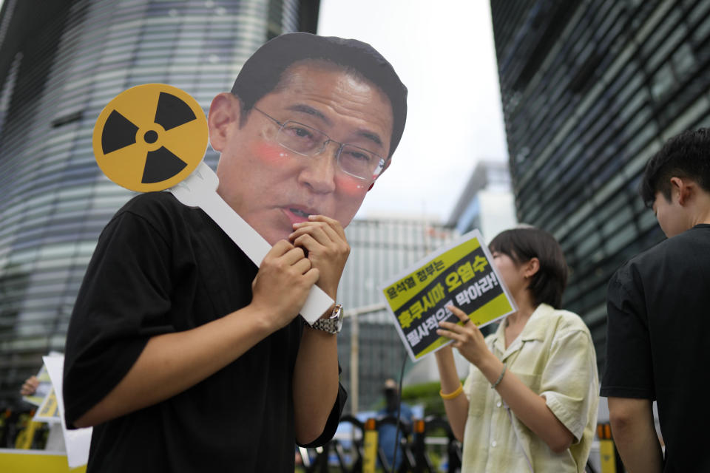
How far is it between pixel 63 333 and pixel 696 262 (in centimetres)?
2551

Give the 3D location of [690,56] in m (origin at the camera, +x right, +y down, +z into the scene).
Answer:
(10.32, -5.54, 14.18)

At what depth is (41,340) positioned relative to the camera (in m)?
15.6

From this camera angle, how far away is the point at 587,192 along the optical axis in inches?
845

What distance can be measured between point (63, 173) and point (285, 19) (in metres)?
2.18

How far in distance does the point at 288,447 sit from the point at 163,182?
2.08 ft

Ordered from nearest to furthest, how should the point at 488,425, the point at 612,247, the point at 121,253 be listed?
the point at 121,253 < the point at 488,425 < the point at 612,247

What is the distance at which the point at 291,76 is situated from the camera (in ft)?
4.04

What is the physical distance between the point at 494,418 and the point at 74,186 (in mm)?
2925

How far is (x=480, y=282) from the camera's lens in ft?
5.83

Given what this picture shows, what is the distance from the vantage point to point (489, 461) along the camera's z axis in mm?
1770

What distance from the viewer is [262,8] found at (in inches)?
102

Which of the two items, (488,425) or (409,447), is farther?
(409,447)

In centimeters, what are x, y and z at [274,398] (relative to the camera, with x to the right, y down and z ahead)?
(-17, 35, 99)

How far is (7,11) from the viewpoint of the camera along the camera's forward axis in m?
3.32

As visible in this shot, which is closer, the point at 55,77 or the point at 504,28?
the point at 55,77

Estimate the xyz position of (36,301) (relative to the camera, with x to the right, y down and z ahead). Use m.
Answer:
(-5.45, 1.12, 7.89)

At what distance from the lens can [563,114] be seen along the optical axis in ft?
76.5

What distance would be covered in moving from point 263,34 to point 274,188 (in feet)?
4.69

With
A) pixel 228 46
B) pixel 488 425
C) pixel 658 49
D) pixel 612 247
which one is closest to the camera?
pixel 488 425

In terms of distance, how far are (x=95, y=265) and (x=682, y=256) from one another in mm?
1488

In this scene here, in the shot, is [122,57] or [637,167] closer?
[122,57]

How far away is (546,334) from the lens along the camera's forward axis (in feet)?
6.14
